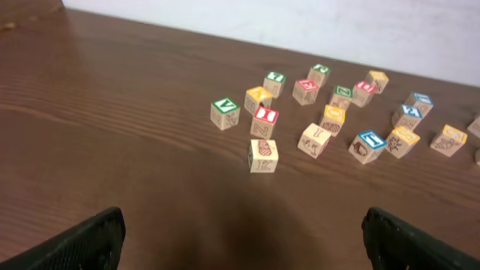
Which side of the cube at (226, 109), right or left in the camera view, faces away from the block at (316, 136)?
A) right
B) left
B
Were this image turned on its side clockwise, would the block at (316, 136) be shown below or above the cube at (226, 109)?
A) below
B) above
A
